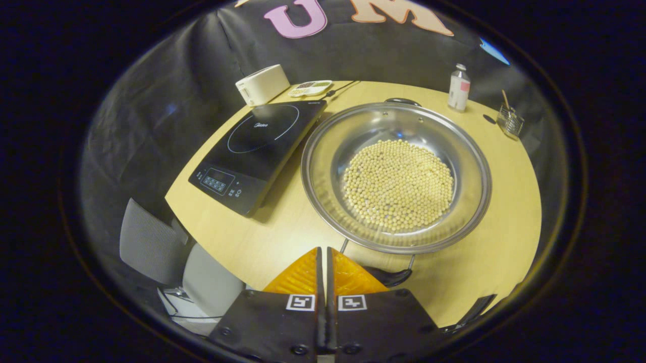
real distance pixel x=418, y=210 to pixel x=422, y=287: 5.1 inches
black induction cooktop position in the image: x=254, y=150
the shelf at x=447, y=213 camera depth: Not in view
